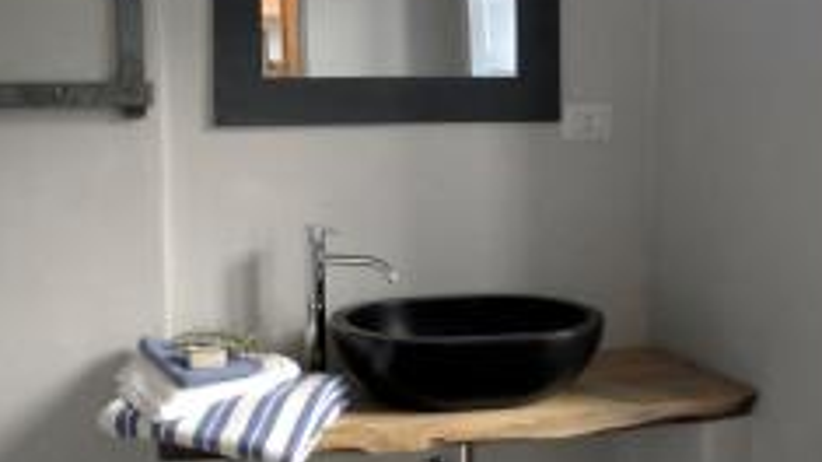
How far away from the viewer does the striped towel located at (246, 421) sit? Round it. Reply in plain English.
The camera is separated from the striped towel located at (246, 421) by 1.6 m.
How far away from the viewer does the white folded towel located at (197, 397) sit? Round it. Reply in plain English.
The camera is separated from the white folded towel located at (197, 397) by 1.6 m.
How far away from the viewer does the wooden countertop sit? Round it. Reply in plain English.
The camera is separated from the wooden countertop by 1.6 m.
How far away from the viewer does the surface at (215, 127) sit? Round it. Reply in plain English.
The camera is separated from the surface at (215, 127) by 1.9 m.
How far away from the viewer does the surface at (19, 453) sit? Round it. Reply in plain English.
The camera is separated from the surface at (19, 453) by 1.8 m.
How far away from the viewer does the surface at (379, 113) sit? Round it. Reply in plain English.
The camera is separated from the surface at (379, 113) by 1.9 m.
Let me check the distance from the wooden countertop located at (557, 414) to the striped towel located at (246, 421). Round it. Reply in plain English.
The distance of the wooden countertop located at (557, 414) from the striped towel located at (246, 421) is about 0.5 m.
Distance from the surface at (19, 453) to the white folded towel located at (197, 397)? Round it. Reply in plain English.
Between the white folded towel located at (197, 397) and the surface at (19, 453), the distance is 0.4 m.
